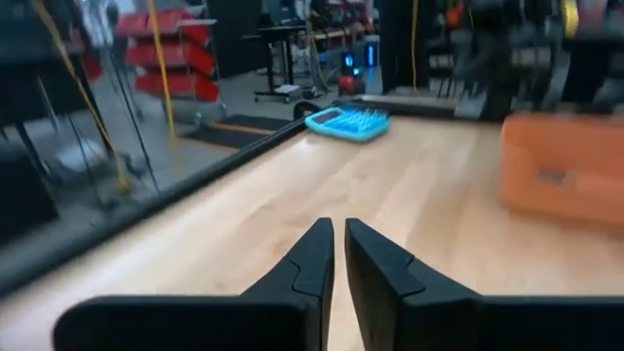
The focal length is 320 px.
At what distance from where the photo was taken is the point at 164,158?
2.932 m

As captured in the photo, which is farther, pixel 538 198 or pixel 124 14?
pixel 124 14

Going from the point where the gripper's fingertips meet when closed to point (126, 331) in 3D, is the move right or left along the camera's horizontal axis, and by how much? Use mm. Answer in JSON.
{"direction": "left", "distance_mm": 31}

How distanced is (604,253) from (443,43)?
14.17 inches

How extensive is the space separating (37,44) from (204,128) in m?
1.709

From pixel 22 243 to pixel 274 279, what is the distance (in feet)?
8.174

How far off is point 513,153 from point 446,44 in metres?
0.241

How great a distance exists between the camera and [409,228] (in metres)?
0.356

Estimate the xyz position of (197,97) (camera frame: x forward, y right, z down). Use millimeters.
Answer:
(3808, -1417, -978)

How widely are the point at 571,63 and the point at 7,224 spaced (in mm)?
2717

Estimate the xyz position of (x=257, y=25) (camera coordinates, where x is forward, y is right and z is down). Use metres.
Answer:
(4.232, -0.764, -2.060)

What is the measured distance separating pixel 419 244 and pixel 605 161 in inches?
11.28

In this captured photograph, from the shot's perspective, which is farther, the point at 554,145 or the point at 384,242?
the point at 554,145

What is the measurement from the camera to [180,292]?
0.290 m

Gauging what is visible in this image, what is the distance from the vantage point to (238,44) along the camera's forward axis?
423.5 centimetres

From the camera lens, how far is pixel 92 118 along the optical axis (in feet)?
8.372

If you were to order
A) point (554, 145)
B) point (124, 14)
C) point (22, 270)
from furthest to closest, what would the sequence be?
point (124, 14), point (554, 145), point (22, 270)

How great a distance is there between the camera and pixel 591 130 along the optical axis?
1.308 feet

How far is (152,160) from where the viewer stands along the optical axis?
290.1 centimetres

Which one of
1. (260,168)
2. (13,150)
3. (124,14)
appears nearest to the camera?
(260,168)

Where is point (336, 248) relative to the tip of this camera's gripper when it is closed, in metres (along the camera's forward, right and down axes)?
(0.223, 0.013, 0.054)

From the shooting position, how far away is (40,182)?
1.924 metres

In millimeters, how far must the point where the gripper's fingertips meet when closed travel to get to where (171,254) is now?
291

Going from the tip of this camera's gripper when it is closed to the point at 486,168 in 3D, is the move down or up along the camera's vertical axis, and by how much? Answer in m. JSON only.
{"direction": "up", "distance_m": 0.035}

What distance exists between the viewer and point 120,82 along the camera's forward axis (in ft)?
10.777

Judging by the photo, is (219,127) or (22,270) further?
(219,127)

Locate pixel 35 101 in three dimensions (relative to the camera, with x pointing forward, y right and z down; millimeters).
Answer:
(2189, -1956, -539)
